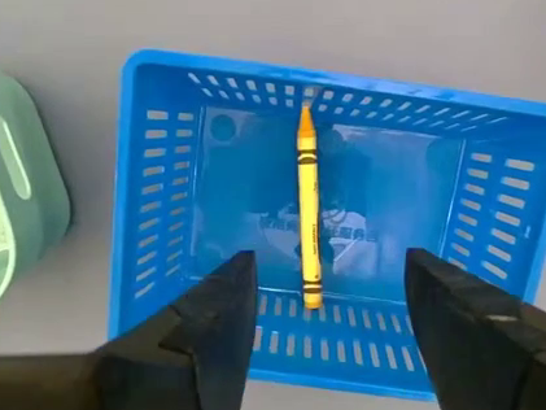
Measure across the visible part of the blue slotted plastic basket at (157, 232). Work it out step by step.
True span ≈ 15.0 cm
Edge pixels: (116, 202), (545, 259)
Apparent span = sqrt((545 - 116)^2 + (259 - 202)^2) = 433 px
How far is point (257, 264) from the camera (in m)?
0.20
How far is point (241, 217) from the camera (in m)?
0.20
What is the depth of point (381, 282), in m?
0.20
